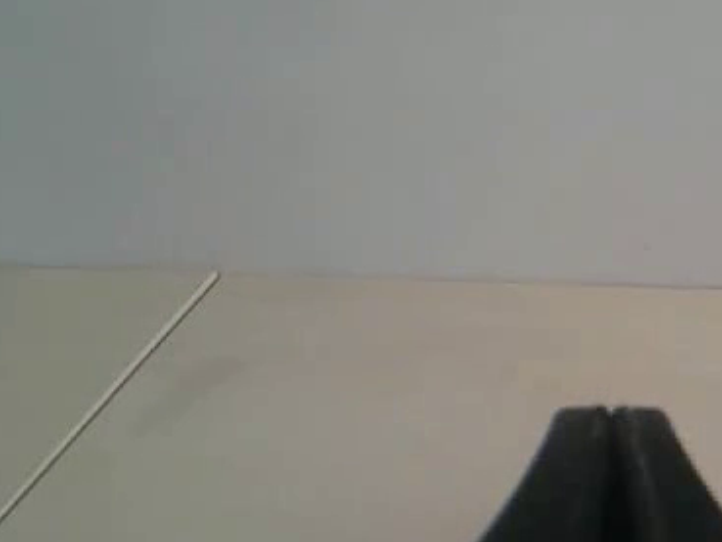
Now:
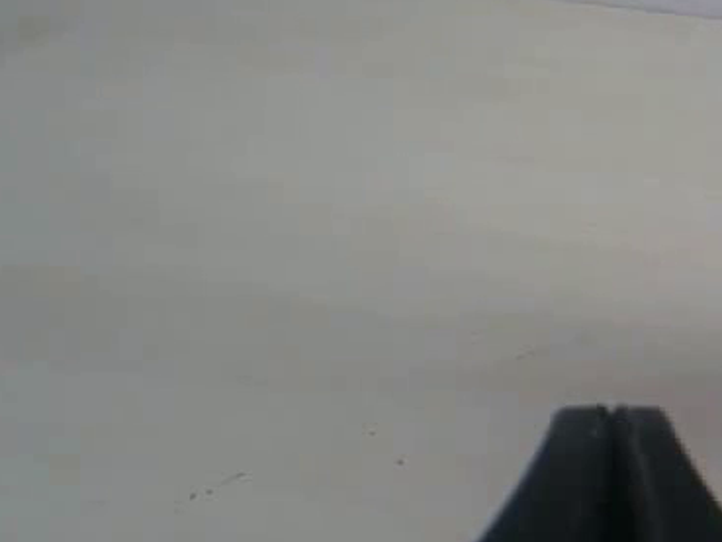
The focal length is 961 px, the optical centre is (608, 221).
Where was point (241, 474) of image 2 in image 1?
out of view
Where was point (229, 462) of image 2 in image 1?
out of view
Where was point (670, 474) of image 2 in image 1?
on the gripper
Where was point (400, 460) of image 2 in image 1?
out of view
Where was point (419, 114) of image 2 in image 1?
[536, 419]
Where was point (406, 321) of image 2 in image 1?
out of view
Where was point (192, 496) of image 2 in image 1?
out of view
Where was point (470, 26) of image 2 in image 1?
[573, 323]
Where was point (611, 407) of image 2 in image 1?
on the gripper
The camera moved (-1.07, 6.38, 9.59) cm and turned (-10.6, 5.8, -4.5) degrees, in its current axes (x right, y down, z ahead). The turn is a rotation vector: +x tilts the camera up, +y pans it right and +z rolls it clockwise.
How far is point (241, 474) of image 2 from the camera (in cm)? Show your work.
In image 1: out of view, so can't triangulate
Estimated depth ≈ 32.1 cm
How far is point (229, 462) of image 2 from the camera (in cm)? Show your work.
In image 1: out of view, so can't triangulate
Estimated depth ≈ 32.4 cm
